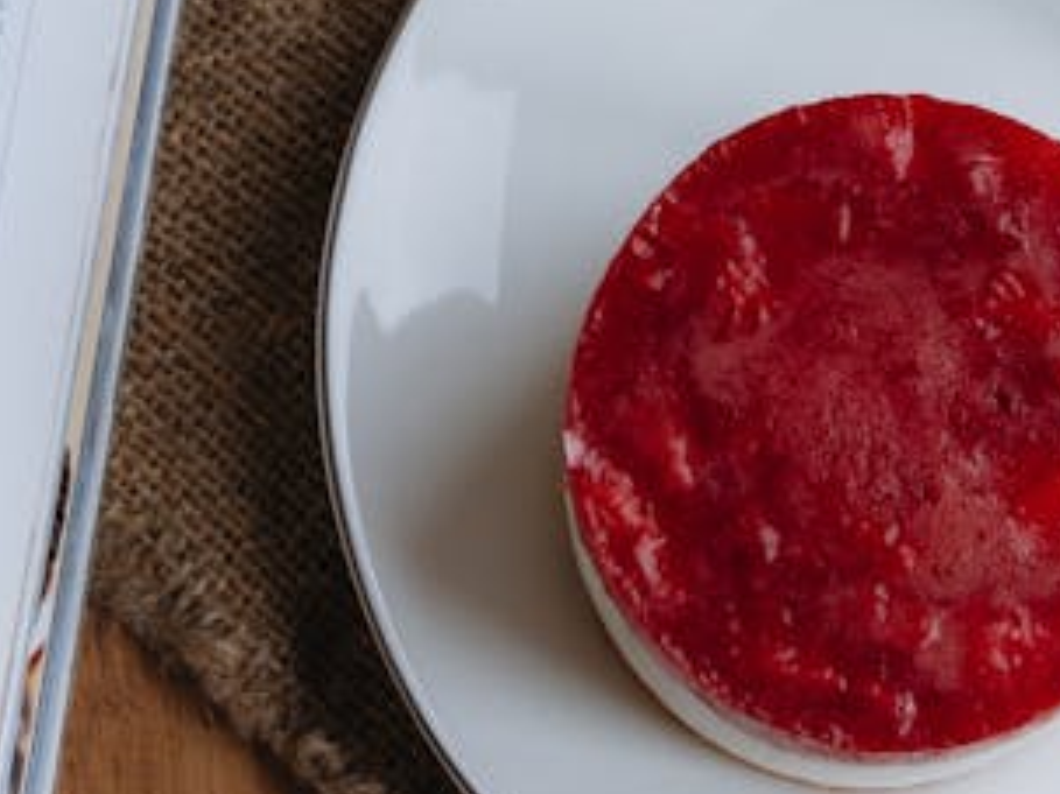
The photo places the red glazed cake at a depth of 49 cm.
